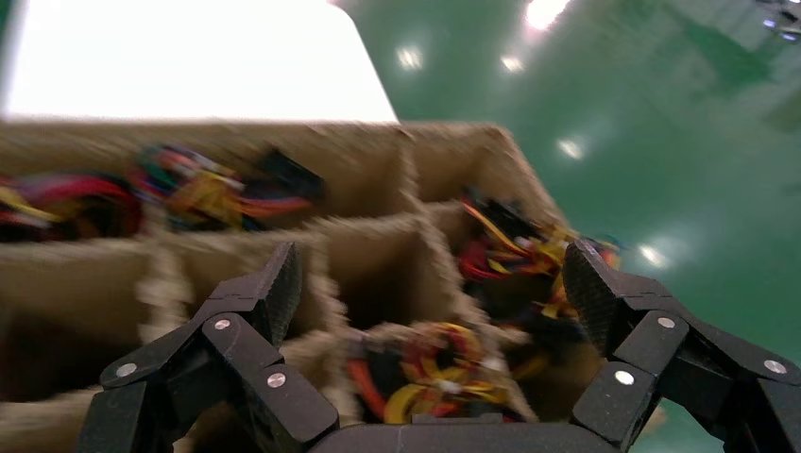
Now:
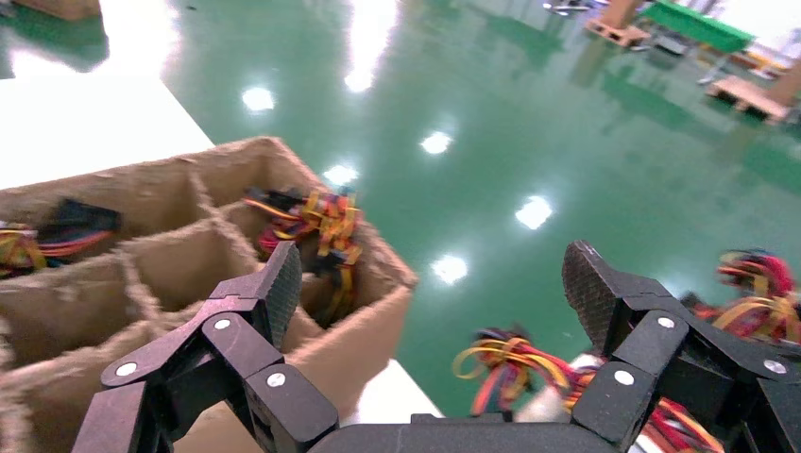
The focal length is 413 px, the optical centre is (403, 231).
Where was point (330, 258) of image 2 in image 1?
[561, 325]
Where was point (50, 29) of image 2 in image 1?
out of view
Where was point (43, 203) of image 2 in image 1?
[253, 148]
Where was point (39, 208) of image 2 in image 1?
[248, 153]
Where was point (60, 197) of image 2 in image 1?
[270, 146]
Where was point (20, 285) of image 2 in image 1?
[212, 245]
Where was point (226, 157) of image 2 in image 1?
[445, 140]
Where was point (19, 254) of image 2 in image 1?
[220, 205]
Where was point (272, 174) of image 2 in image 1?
[486, 173]
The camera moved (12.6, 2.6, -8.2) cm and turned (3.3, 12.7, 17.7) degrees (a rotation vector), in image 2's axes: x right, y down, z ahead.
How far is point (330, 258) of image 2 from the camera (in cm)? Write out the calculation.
Match in image 1: (561, 325)
Lens distortion: small
Without the rotation = (561, 325) rotated by (-3.3, -12.7, -17.7) degrees = (488, 307)
Parallax in x = 488 − 330 = 158 px
Pixels from centre = 488 − 403 = 85 px
Depth = (focal length × move right − pixels from centre × move ahead) ÷ parallax = (413 × 12.6 − 85 × (-8.2)) ÷ 158 = (5203.8 − (-697)) ÷ 158 = 5900.8 ÷ 158 = 37.3 cm
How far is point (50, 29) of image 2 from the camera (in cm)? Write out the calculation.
Match in image 1: out of view, so can't triangulate
Depth ≈ 203.9 cm
